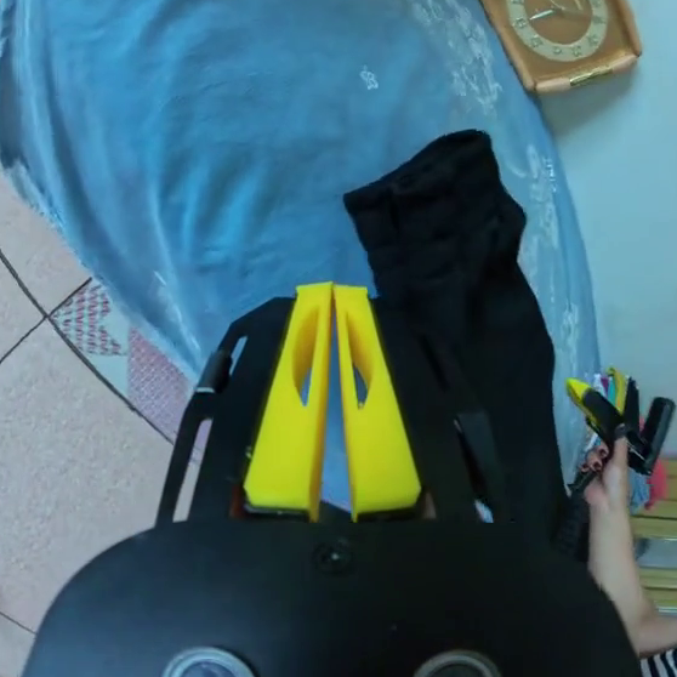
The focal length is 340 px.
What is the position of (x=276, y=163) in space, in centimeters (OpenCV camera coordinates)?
(-5.3, -14.7, 26.1)

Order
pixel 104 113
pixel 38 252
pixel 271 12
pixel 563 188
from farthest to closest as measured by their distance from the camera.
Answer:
pixel 563 188
pixel 38 252
pixel 271 12
pixel 104 113

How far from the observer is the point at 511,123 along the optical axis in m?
0.696

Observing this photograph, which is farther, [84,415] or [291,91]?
[84,415]

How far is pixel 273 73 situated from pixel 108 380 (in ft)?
2.683

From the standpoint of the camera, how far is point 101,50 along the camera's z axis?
151 mm

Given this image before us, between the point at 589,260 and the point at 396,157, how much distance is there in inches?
49.93

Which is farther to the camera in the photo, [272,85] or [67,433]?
[67,433]

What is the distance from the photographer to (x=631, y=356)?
52.84 inches

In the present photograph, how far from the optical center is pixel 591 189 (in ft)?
3.213

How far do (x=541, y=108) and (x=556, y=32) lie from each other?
0.286 metres

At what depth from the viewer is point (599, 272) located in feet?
3.869

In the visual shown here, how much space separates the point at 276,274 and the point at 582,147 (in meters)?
1.254

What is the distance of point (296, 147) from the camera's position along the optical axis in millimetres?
275

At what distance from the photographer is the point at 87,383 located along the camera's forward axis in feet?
2.386

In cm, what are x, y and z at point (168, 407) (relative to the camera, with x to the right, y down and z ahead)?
(-46.2, 19.5, 86.2)

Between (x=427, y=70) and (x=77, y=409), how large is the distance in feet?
3.457

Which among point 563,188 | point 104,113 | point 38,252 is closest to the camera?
point 104,113

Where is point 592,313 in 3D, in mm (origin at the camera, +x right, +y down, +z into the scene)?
(1154, -83, 1303)

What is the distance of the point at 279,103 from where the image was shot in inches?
10.20

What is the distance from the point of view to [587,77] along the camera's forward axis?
62.2 cm

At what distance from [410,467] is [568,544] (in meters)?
1.460

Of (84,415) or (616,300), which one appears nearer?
(84,415)
